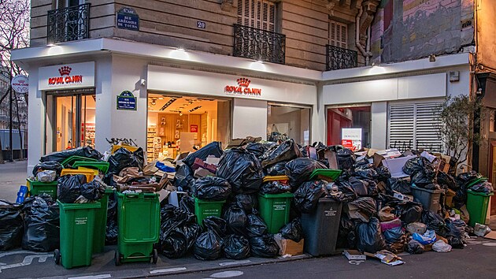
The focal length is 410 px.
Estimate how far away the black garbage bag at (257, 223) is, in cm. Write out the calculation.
Endpoints: (253, 213), (253, 237)
Physical size ≈ 33.6 cm
Size in the image = 237 − 213 = 24 px
Distance = focal length × physical size / size in the image = 410 × 33.6 / 24 = 574.0 cm
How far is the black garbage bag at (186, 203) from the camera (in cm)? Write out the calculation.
Endpoints: (186, 194), (186, 211)
Physical size ≈ 26.3 cm
Size in the image = 211 − 194 = 17 px
Distance = focal length × physical size / size in the image = 410 × 26.3 / 17 = 634.3 cm
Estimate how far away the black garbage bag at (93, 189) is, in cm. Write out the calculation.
Endpoints: (80, 190), (104, 190)
Physical size ≈ 29.9 cm
Size in the image = 104 − 80 = 24 px
Distance = focal length × physical size / size in the image = 410 × 29.9 / 24 = 510.8 cm
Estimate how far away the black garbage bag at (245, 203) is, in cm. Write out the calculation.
Endpoints: (232, 201), (257, 202)
Physical size ≈ 36.9 cm
Size in the image = √((257 − 232)² + (202 − 201)²) = 25 px
Distance = focal length × physical size / size in the image = 410 × 36.9 / 25 = 605.2 cm
